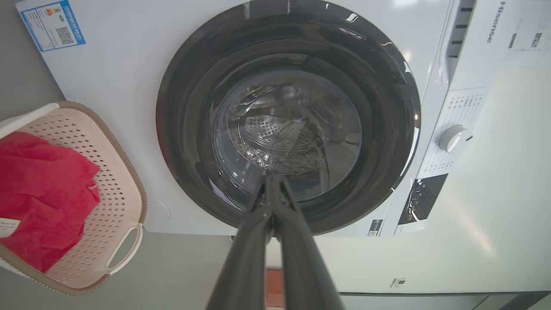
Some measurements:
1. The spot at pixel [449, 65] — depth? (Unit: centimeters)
35.8 cm
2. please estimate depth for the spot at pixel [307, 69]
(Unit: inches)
14.3 in
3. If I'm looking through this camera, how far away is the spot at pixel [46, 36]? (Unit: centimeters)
37.5 cm
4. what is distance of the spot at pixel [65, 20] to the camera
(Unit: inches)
14.1 in
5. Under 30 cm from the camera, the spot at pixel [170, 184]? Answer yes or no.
no
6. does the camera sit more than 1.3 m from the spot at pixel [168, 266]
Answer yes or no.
no
